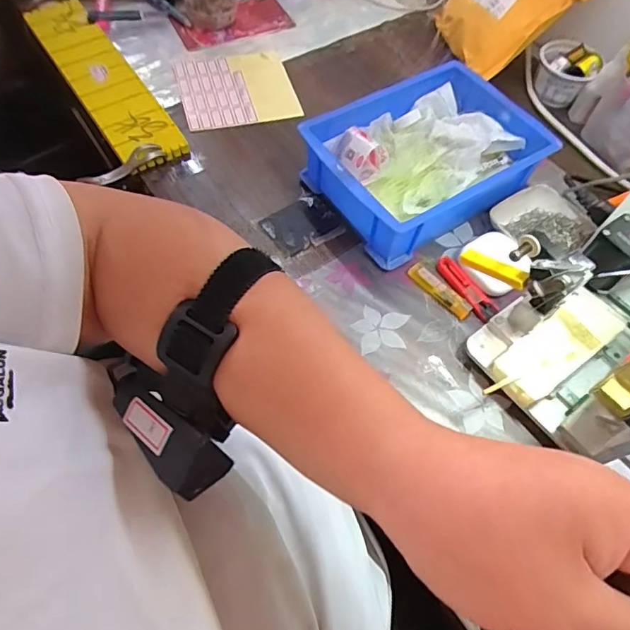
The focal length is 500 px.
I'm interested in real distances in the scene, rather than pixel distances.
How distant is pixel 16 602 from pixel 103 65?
0.736 meters

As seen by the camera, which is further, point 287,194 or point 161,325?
point 287,194

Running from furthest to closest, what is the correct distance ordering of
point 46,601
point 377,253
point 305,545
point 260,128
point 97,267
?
point 260,128 > point 377,253 > point 305,545 > point 97,267 > point 46,601

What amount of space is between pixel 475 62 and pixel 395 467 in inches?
28.73

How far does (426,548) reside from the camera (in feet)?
0.565

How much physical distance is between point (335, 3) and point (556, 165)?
0.466 meters

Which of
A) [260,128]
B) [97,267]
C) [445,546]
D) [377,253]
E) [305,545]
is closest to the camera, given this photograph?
[445,546]

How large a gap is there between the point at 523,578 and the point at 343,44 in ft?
2.748

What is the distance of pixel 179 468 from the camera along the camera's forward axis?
0.229 metres

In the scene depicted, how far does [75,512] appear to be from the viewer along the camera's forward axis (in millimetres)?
222

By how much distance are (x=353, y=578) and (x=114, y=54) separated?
766mm

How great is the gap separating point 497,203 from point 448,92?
0.162 m

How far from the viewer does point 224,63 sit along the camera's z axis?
29.13 inches

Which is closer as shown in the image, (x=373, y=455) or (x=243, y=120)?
(x=373, y=455)

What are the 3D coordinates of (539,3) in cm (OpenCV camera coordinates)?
(29.4, -40.5, 67.7)

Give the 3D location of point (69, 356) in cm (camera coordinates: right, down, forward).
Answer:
(-13.2, 2.2, 26.2)

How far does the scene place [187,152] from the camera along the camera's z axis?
25.37 inches

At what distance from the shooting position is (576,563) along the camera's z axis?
15.8 cm

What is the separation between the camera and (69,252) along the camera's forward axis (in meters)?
0.254

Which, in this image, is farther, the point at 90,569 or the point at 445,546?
the point at 90,569

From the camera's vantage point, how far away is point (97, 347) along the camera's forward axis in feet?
0.969

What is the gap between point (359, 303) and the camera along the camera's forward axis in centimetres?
52.7

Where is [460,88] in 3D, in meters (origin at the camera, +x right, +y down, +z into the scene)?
(0.184, -0.286, 0.649)
